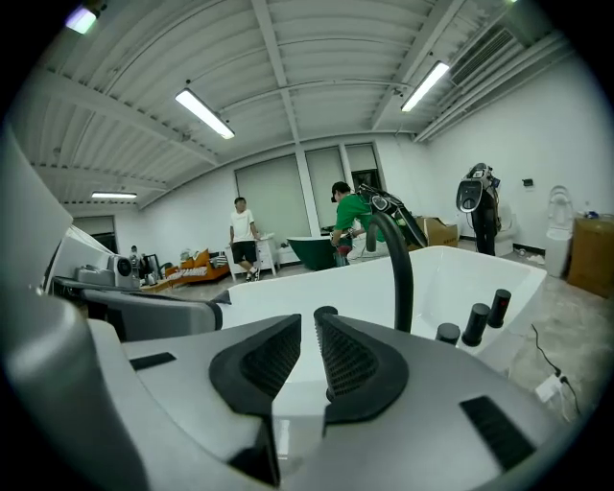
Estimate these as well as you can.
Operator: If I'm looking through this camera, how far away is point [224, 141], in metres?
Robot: 2.40
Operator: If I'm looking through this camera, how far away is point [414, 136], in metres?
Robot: 2.66
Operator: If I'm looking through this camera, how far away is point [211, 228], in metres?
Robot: 3.33
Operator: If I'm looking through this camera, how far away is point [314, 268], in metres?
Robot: 2.86
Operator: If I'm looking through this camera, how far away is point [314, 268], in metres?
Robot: 2.83
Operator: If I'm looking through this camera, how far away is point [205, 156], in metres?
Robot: 2.42
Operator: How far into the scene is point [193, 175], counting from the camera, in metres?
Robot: 2.95
